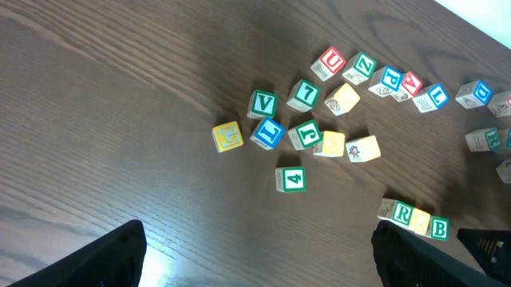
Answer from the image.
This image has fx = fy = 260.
Of the block at (227, 139) and the yellow cube at (329, 147), which one is closer to the gripper's fingertips?
block
To back off from the blue-lettered cube at (267, 135), should the gripper slide right or left?
left
